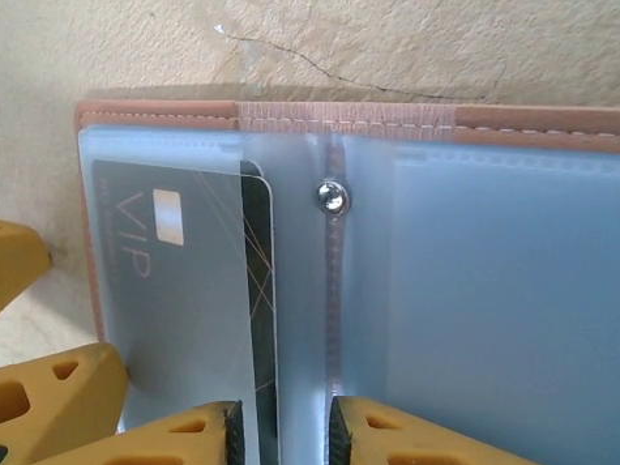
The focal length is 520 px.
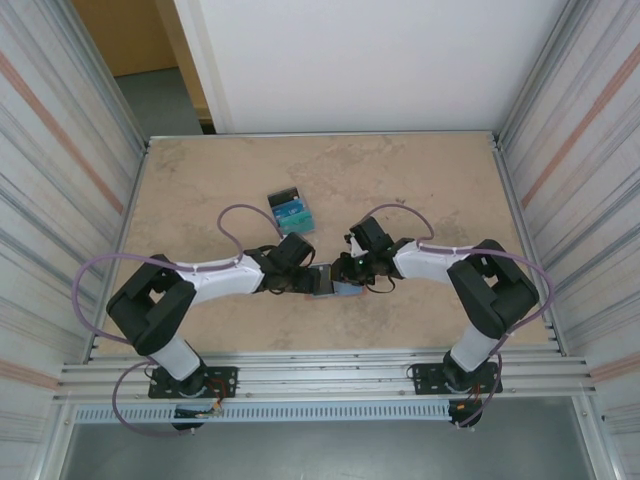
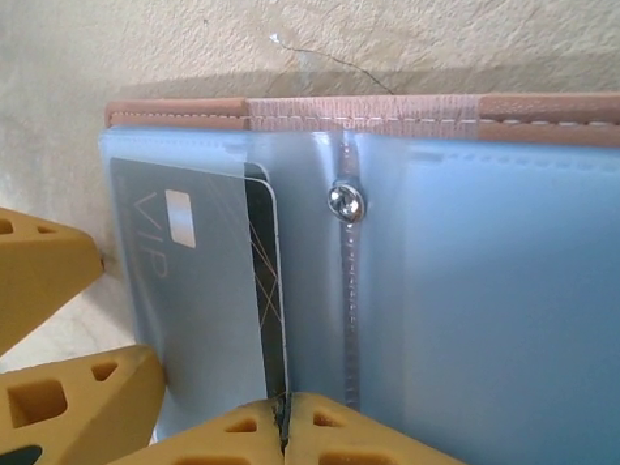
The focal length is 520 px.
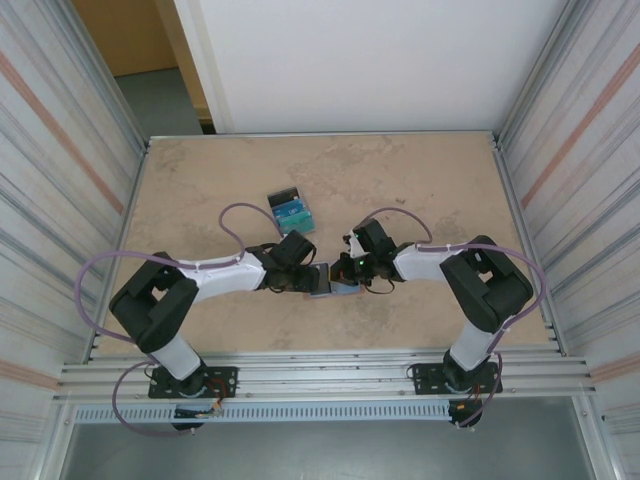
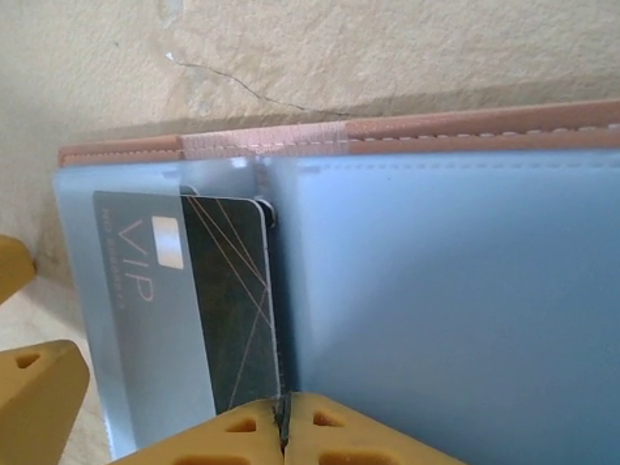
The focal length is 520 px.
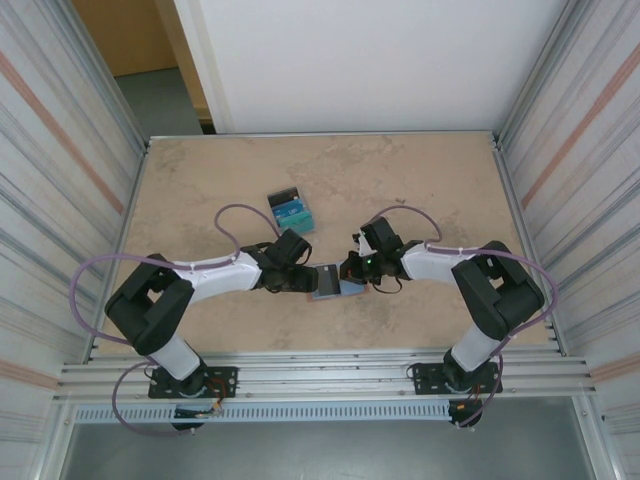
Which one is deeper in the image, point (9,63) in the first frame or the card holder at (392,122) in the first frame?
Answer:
point (9,63) in the first frame
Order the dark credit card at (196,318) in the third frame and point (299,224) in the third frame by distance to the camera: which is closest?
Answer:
point (299,224) in the third frame
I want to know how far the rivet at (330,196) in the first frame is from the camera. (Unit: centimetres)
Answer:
8.6
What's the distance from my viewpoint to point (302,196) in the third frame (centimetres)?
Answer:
8.8
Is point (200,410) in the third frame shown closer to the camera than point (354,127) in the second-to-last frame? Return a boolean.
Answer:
False
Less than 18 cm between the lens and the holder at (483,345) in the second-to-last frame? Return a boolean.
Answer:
True
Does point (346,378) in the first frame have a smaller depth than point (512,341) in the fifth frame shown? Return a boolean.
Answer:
False
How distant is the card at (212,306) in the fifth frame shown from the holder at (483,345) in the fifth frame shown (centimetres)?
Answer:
5.5
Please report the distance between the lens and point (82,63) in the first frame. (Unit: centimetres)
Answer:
13.1
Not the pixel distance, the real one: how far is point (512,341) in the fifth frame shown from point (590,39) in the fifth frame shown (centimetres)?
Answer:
4.0
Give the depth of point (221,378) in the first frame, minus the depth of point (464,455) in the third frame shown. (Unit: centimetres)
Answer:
2.4
